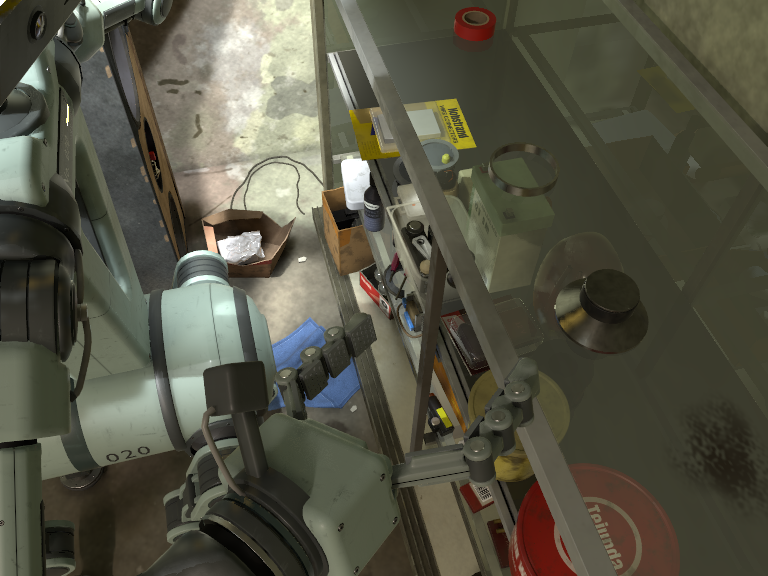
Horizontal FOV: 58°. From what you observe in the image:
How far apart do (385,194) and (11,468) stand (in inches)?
31.45

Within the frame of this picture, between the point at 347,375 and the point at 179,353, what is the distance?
0.748 meters

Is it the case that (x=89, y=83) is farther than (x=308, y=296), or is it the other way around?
(x=308, y=296)

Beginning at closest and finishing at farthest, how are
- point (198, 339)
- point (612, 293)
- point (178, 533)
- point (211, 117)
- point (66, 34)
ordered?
point (612, 293)
point (66, 34)
point (198, 339)
point (178, 533)
point (211, 117)

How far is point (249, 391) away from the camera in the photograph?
0.328 m

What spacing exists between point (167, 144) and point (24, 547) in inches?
65.40

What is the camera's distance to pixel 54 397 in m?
0.555

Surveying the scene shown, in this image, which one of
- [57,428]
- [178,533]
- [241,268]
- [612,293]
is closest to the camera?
[57,428]

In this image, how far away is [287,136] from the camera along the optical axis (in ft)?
6.970

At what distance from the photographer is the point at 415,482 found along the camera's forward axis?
0.366 metres

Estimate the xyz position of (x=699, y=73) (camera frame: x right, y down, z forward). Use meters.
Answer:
(0.455, -0.309, 0.989)

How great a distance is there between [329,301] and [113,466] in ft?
2.144

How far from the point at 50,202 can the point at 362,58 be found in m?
0.553

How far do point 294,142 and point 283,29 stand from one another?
388 millimetres

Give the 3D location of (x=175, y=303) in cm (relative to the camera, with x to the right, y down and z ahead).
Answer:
(-31.3, 2.3, 102.9)

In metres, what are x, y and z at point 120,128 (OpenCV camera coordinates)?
(-0.490, -0.297, 1.277)

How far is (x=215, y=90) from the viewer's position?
6.344 ft

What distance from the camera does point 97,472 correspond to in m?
1.499

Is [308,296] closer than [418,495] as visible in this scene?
No

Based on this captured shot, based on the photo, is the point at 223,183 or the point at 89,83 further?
the point at 223,183

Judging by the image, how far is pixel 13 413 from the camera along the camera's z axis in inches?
20.76

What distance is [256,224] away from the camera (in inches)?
75.23

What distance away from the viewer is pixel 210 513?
13.35 inches
